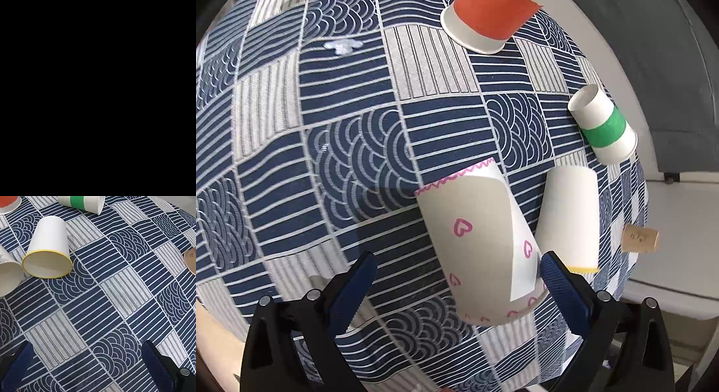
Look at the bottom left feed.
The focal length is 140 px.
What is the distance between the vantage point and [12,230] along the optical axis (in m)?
0.249

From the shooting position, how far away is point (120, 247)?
0.903 feet

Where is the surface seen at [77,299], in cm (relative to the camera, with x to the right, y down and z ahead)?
(-3.4, 0.9, 23.4)

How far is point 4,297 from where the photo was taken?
0.700ft

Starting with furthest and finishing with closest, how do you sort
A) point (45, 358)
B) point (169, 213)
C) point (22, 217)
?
point (169, 213) > point (22, 217) > point (45, 358)

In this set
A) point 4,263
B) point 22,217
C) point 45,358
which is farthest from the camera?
point 22,217

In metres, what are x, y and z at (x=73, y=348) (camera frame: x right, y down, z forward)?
(-0.038, 0.086, 0.213)

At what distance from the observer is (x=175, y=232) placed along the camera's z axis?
32.4cm

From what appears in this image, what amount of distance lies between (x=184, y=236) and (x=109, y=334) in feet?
1.103

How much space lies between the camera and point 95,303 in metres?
0.237

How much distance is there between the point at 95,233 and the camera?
0.275 meters

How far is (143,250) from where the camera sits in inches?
11.04

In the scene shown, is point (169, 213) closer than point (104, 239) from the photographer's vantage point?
No

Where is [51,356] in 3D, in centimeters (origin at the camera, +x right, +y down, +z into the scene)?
(-7.2, 9.8, 20.3)

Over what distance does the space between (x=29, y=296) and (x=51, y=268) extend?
0.061m

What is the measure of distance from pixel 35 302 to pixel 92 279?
0.347 ft

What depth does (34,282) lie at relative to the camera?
0.229 metres

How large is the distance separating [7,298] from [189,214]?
1.893 feet

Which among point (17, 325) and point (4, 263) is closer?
point (4, 263)

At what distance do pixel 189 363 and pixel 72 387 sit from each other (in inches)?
9.64

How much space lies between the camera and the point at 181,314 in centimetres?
26.1

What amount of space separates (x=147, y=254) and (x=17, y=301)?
267 mm
